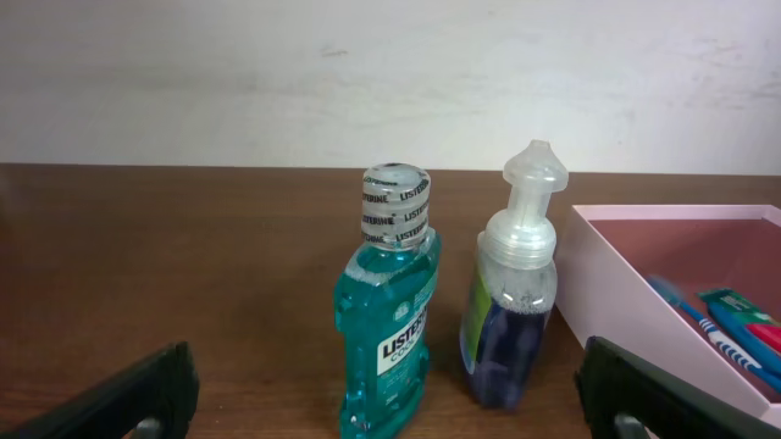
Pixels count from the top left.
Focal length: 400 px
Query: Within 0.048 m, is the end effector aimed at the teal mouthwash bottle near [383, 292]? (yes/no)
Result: yes
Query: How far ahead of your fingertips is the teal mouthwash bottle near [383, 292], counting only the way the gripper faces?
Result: 3.0 in
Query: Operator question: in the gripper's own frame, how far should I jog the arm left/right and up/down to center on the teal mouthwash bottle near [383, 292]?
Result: 0.1 in left, then 1.4 in down
